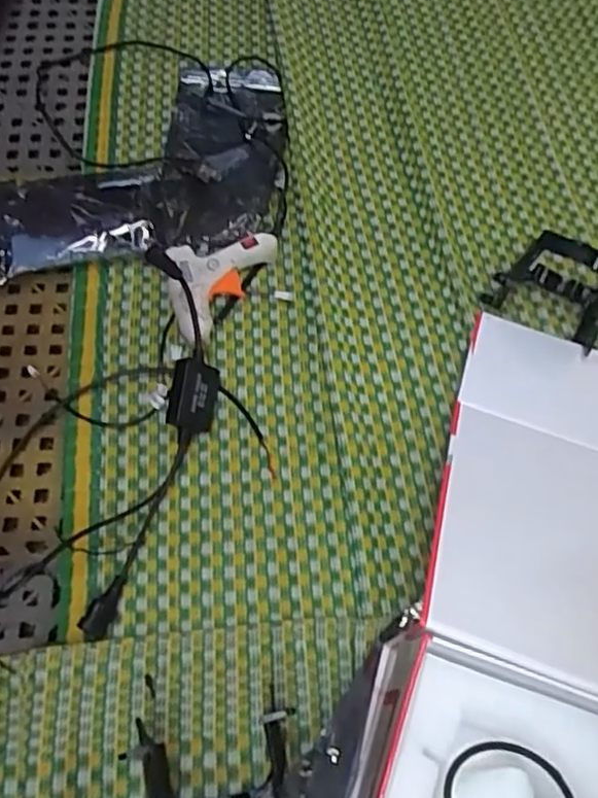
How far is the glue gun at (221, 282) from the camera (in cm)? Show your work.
Endpoints: (190, 247), (190, 346)
True span ≈ 9.3 cm
Span in pixels = 346 − 247 = 99 px
Focal length ≈ 670 px
Depth = focal length × true span ÷ span in pixels = 670 × 9.3 ÷ 99 = 62.9 cm
